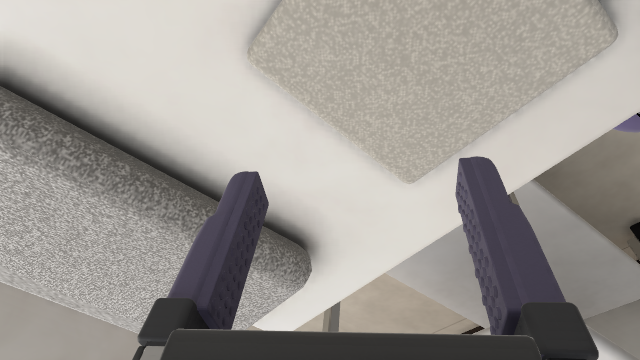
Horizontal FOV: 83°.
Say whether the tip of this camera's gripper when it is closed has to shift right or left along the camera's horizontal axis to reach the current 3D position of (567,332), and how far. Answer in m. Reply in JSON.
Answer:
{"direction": "right", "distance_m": 0.035}

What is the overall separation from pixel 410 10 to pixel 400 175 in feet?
0.396

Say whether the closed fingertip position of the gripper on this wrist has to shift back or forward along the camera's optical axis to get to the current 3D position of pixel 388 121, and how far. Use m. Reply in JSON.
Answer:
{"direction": "forward", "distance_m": 0.121}

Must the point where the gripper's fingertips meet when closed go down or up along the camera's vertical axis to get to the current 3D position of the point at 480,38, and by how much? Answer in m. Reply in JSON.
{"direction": "up", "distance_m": 0.083}

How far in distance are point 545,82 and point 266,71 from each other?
0.174m

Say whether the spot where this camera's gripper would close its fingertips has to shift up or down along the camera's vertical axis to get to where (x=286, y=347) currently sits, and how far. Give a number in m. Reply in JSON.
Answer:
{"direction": "down", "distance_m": 0.030}

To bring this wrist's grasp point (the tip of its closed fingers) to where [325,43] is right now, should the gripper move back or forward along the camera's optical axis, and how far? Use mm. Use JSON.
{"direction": "forward", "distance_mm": 90}

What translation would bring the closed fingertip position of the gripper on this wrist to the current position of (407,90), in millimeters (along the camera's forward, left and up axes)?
(105, -44, 59)

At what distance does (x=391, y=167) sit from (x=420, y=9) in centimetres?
11.3

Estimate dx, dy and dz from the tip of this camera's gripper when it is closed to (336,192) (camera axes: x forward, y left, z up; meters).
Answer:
(0.189, -0.002, -0.010)

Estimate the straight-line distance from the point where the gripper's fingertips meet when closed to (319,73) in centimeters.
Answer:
12.5

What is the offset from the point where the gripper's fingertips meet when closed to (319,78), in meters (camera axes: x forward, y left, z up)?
(0.105, 0.013, 0.067)

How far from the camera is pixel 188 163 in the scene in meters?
0.314

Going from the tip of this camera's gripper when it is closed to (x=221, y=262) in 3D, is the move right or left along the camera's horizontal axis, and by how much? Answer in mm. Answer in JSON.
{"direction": "left", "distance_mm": 40}

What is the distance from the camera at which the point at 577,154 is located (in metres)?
1.156

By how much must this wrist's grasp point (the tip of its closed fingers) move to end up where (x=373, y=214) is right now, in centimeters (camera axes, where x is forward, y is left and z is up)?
(20.2, -3.6, -3.1)

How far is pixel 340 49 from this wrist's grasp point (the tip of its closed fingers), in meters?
0.122

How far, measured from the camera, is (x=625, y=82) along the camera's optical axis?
0.759 ft

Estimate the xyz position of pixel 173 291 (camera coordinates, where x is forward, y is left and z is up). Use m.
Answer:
(0.094, 0.038, -0.029)

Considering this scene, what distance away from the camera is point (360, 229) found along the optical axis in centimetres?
34.6
